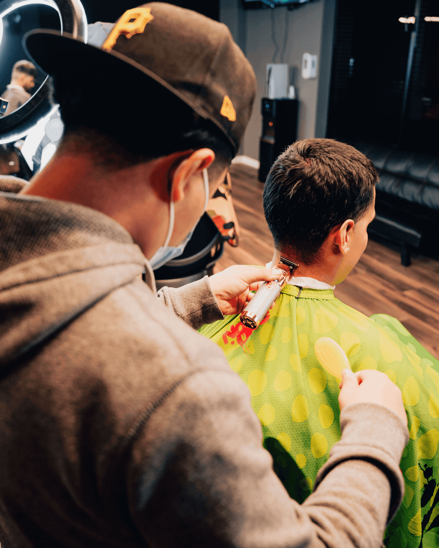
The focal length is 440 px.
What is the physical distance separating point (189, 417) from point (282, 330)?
83 centimetres

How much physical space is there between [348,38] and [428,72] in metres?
1.17

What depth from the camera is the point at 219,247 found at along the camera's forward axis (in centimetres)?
211

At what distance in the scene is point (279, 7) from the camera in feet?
19.0

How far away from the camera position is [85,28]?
3.66 ft

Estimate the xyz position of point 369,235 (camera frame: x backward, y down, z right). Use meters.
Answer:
(-4.26, -0.37, 1.46)

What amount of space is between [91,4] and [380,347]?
7465mm

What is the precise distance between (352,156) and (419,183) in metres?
3.39

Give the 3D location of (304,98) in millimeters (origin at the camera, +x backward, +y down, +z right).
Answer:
(-5612, -2266, 1093)

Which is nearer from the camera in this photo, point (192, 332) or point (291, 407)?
point (192, 332)

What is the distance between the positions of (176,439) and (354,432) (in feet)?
1.04

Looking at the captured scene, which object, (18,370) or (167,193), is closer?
(18,370)

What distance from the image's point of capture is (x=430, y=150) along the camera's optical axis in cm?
440

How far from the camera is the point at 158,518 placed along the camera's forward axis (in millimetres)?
455

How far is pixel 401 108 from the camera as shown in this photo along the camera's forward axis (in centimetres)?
464

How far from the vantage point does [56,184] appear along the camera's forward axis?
0.54 metres

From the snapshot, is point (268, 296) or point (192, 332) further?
point (268, 296)

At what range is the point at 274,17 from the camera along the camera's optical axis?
233 inches

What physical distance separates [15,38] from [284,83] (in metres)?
4.91

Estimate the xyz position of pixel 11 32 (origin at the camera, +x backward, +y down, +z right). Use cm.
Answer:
(-157, -87, -75)

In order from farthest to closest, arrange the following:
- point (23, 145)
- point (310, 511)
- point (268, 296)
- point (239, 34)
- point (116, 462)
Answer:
point (239, 34)
point (23, 145)
point (268, 296)
point (310, 511)
point (116, 462)

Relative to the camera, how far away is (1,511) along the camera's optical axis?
52 cm

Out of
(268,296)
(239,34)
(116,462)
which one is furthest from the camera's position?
(239,34)
